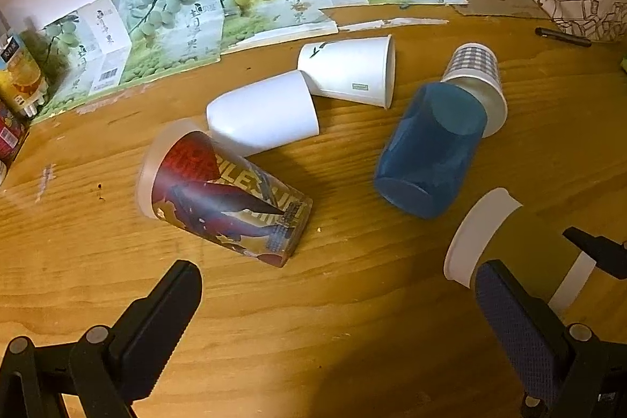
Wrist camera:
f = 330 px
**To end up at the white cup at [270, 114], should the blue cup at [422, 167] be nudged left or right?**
left

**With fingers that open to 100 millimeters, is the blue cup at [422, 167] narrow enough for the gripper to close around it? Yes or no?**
yes

